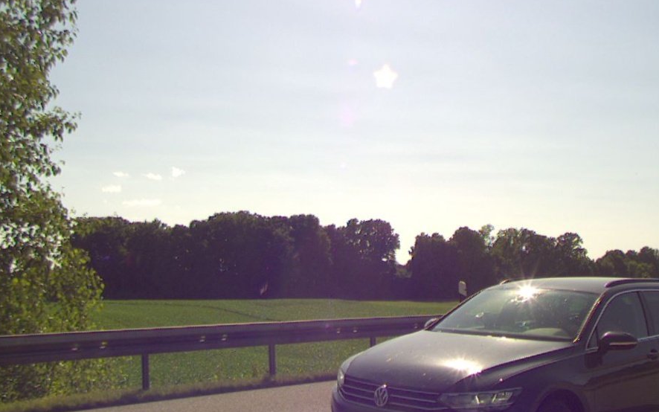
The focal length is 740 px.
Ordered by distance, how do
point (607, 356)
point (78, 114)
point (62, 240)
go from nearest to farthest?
point (607, 356)
point (62, 240)
point (78, 114)

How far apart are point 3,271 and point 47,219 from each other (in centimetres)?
189

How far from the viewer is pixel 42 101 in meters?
13.2

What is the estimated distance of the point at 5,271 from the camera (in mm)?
11107

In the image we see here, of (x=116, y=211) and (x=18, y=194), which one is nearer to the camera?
(x=18, y=194)

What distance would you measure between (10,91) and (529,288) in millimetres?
7760

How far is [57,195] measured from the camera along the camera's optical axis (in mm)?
12918

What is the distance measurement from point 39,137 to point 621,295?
1013 cm

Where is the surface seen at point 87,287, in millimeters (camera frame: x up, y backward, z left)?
(-1206, -11142, 3672)

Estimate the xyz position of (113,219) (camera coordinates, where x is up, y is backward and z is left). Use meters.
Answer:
(-0.23, -12.62, 3.68)

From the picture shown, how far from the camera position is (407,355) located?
20.0 feet

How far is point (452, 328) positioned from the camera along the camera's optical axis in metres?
6.57

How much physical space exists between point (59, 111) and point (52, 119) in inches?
16.8

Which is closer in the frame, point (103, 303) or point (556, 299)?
point (556, 299)

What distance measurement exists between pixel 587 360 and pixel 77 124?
10345 mm

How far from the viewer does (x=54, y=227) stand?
11534 millimetres

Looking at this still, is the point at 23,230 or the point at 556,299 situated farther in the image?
the point at 23,230

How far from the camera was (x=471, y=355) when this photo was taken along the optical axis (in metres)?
5.48

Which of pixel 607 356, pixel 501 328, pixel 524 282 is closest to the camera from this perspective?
pixel 607 356

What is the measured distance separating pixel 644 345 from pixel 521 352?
109 centimetres

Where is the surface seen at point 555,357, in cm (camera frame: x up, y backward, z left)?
(-106, -529, -164)

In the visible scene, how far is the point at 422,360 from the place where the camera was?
19.0 ft

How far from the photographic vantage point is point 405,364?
588 cm
